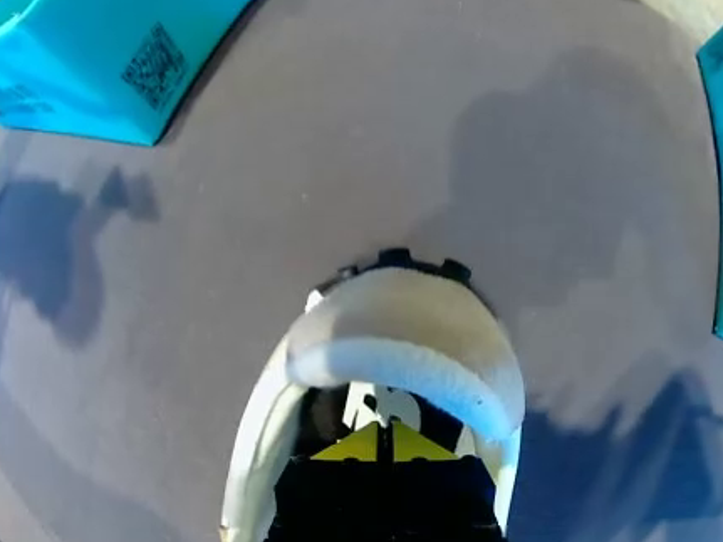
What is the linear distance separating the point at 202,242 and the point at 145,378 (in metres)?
0.090

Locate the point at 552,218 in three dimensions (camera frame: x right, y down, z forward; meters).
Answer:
(0.105, -0.030, 0.174)

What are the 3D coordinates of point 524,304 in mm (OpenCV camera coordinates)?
(84, 17, 169)

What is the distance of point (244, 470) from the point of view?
8.8 cm

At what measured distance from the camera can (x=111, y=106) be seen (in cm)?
15.1

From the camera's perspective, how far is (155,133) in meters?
0.195

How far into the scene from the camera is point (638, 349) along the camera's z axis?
15.8cm

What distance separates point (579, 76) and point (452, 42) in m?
0.094

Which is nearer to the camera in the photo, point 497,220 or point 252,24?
point 497,220

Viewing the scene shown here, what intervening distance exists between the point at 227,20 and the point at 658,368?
0.381m

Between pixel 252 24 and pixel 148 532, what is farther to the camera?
pixel 252 24

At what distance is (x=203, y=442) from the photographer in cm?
17.1

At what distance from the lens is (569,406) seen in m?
0.158

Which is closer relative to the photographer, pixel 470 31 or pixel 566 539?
pixel 566 539

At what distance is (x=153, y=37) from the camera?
14.9 centimetres

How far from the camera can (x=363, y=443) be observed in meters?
0.092

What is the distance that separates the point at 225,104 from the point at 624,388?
0.303 meters

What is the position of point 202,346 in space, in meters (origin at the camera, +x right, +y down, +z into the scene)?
(-0.089, 0.040, 0.179)

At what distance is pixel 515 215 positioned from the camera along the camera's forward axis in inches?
6.93

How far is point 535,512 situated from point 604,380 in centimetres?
8.8

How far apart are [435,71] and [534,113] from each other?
0.067 m

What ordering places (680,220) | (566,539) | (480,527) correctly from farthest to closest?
1. (680,220)
2. (566,539)
3. (480,527)

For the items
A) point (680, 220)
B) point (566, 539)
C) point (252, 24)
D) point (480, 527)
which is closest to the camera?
point (480, 527)
